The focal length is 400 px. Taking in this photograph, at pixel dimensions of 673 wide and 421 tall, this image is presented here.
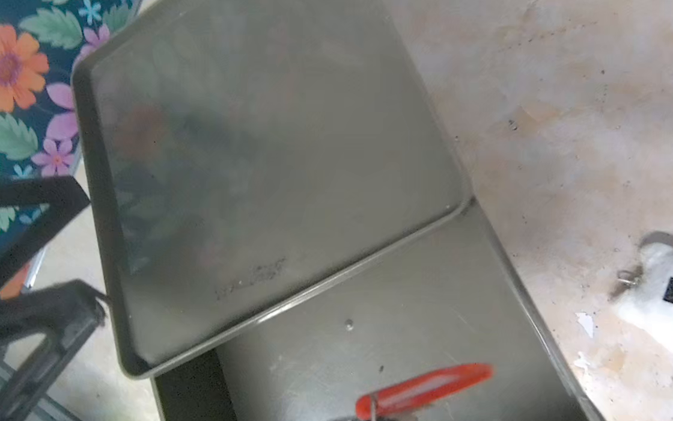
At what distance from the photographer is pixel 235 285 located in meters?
0.206

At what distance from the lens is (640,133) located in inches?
13.11

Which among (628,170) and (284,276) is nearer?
(284,276)

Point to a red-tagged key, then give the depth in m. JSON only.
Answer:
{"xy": [423, 382], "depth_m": 0.221}

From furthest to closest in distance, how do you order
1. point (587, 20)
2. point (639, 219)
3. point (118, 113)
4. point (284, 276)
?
point (587, 20), point (639, 219), point (118, 113), point (284, 276)

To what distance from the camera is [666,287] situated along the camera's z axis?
277 mm

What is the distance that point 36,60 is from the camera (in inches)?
23.28

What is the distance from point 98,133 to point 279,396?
0.188 meters

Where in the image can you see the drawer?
(547,337)

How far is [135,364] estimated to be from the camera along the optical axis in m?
0.216

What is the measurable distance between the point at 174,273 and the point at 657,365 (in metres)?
0.354

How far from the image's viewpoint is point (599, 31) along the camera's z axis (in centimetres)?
36.1

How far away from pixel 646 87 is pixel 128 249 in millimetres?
419

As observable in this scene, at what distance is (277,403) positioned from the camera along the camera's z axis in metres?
0.250

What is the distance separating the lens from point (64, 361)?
12.5 centimetres

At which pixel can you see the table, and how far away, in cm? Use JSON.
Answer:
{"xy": [642, 17], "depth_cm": 35.0}

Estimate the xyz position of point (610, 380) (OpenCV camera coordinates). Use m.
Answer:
(0.220, 0.127, 0.308)

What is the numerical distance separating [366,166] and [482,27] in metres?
0.295

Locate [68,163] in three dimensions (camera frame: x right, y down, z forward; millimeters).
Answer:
(-414, -67, 657)

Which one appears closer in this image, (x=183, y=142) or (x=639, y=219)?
(x=183, y=142)
